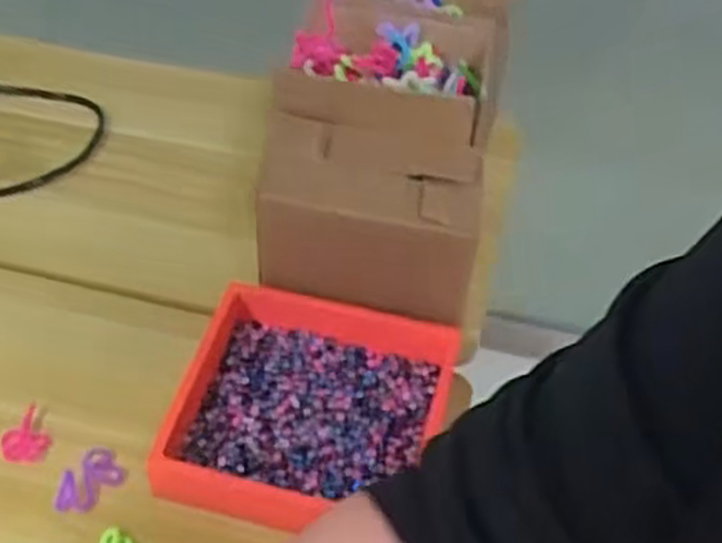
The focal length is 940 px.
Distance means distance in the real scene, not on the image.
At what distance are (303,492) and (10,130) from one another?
78.0 cm

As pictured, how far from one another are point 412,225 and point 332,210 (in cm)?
7.8

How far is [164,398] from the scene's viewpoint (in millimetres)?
956

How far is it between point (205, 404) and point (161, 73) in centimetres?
72.3

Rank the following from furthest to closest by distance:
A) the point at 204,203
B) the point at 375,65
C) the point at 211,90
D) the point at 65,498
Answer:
the point at 211,90 > the point at 204,203 > the point at 375,65 > the point at 65,498

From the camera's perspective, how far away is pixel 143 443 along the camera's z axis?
93.3 centimetres

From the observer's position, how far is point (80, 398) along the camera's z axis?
3.185 feet

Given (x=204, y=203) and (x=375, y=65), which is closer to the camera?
(x=375, y=65)

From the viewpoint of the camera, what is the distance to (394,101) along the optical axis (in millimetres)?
979

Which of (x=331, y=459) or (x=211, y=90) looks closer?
(x=331, y=459)

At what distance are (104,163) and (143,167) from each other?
0.06 metres

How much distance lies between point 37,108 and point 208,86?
25.5 cm

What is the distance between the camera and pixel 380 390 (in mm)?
948

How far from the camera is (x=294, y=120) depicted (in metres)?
1.00

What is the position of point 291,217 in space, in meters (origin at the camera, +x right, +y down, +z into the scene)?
(-0.069, -0.052, 0.932)

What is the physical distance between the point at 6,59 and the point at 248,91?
17.65 inches

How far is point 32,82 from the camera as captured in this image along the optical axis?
1543mm

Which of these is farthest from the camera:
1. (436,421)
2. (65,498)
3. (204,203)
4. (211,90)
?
(211,90)

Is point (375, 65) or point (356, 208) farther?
point (375, 65)

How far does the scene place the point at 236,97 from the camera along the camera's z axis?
1393mm

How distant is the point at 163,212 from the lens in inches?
47.54

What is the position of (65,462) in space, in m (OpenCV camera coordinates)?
(-0.298, 0.192, 0.911)

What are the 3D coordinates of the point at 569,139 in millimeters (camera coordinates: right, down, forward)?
(262, -163, 1244)
